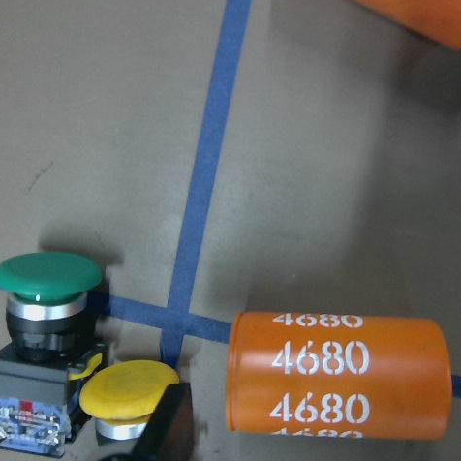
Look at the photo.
wrist image vertical delta from the gripper's centerline to the green button at (43, 277):
0.04 metres up
distance from fingertips to the yellow button at (127, 390):
0.08 metres
TCP lateral offset to the green button at (43, 277):
0.11 metres to the left
